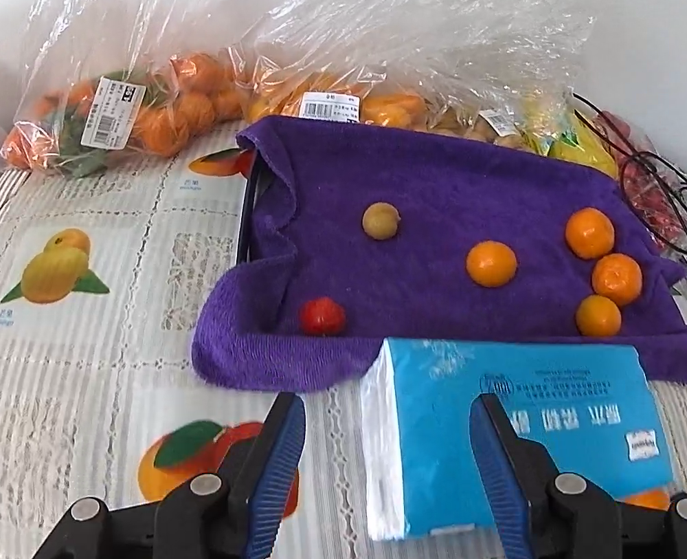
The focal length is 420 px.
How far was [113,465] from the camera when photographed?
179 mm

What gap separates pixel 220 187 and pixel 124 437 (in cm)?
19.5

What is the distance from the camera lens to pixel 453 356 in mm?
180

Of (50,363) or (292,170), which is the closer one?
(50,363)

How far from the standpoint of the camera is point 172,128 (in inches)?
12.32

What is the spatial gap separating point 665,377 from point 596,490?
28.1 cm

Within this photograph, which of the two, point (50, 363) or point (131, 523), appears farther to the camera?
point (50, 363)

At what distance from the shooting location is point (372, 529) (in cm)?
17.5

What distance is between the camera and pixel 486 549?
0.177m

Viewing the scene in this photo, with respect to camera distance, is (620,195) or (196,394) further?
(620,195)

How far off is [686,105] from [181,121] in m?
0.666

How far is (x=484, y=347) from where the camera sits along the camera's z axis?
0.186 m

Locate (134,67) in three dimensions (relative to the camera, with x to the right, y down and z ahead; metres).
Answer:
(-0.146, -0.144, 0.237)

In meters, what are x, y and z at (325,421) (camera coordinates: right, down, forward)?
(-0.010, 0.074, 0.214)

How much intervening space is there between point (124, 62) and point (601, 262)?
1.252 feet

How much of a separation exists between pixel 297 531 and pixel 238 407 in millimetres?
71

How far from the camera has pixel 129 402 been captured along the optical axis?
0.202 meters

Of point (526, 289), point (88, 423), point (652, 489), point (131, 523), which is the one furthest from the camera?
point (526, 289)

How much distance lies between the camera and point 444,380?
0.171m

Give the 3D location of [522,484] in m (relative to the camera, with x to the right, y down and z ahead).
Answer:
(0.035, 0.041, 0.072)

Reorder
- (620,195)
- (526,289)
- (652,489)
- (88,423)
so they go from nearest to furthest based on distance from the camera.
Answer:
(652,489) → (88,423) → (526,289) → (620,195)

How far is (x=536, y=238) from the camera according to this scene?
327mm

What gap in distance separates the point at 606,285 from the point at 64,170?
45.0 cm
